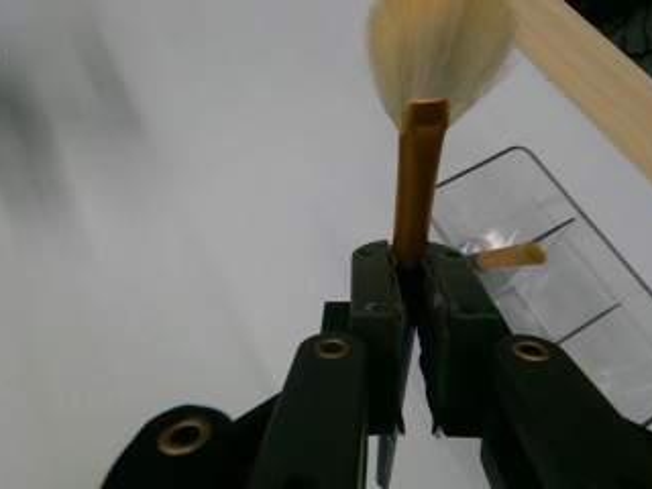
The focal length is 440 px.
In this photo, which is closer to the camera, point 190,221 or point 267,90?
point 190,221

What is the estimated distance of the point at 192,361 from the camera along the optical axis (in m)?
0.278

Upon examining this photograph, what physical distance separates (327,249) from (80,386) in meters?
0.173

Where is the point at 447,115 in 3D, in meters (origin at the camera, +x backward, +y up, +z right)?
(-0.081, 0.024, 0.023)

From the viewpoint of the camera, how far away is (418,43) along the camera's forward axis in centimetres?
7.9

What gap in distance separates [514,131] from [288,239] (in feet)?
0.615

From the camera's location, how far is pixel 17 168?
1.158 feet

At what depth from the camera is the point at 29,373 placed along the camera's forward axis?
0.286 metres

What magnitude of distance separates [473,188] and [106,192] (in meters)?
0.264

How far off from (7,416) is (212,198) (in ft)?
0.593

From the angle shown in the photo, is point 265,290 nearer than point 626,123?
Yes

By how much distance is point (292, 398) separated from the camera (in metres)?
0.060

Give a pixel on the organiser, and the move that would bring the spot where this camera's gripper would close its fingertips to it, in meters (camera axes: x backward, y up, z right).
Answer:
(632, 337), offset (-0.093, -0.037, 0.133)

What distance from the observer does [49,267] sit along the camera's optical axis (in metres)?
0.315

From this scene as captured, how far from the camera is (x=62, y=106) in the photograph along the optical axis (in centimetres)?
37.5

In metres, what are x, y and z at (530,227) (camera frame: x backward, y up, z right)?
(-0.222, 0.009, 0.107)

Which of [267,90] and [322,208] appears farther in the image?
[267,90]

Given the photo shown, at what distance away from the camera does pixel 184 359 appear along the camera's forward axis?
279mm
